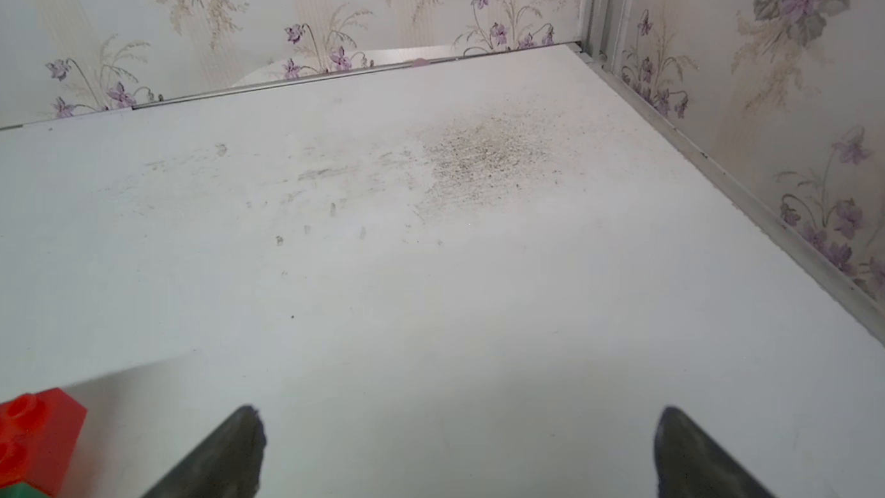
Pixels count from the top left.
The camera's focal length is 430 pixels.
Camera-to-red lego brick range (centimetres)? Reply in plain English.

15.3 centimetres, roughly.

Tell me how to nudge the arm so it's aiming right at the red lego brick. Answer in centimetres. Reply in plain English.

Translate 15.8 centimetres left and 5.8 centimetres down.

